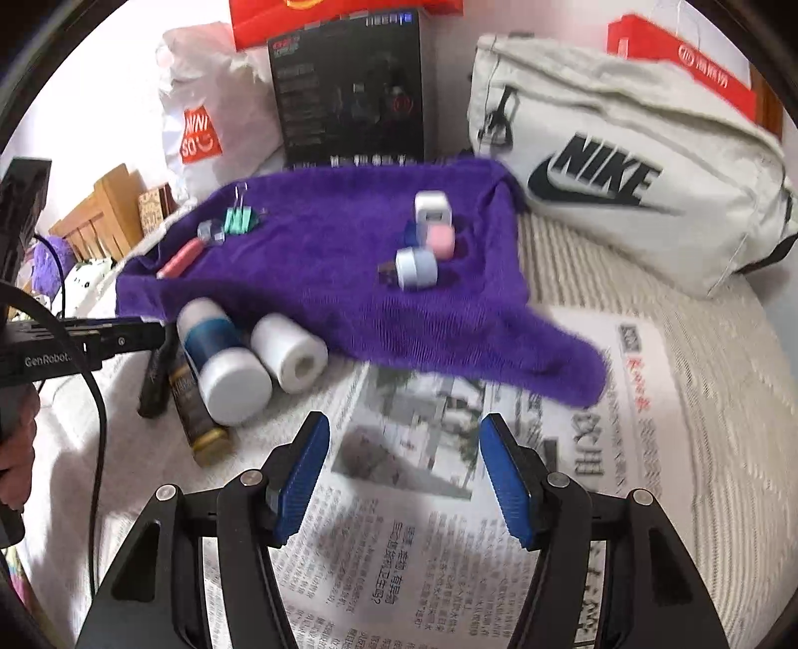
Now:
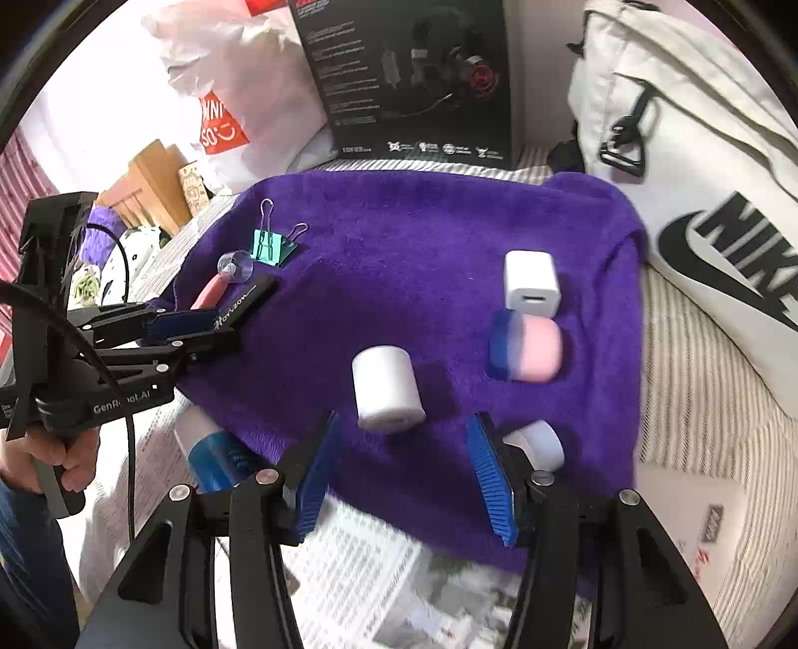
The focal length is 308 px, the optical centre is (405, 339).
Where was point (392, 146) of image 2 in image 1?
[332, 160]
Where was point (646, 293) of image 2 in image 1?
[527, 226]
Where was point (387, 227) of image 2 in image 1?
[330, 204]
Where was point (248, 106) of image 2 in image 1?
[226, 122]
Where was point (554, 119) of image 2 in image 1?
[459, 133]
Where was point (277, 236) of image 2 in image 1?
[247, 210]
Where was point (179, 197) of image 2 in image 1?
[136, 222]
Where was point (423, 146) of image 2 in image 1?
[356, 159]
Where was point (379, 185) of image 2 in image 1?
[325, 178]
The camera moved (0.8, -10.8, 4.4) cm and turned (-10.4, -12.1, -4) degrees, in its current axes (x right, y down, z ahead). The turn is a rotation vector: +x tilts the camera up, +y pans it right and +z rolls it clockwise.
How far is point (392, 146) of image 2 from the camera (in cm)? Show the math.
In image 1: (332, 160)
Lens distortion: too large to triangulate
Depth: about 29.2 cm
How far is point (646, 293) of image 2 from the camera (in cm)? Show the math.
In image 1: (527, 226)
Lens distortion: too large to triangulate
Depth: about 16.1 cm
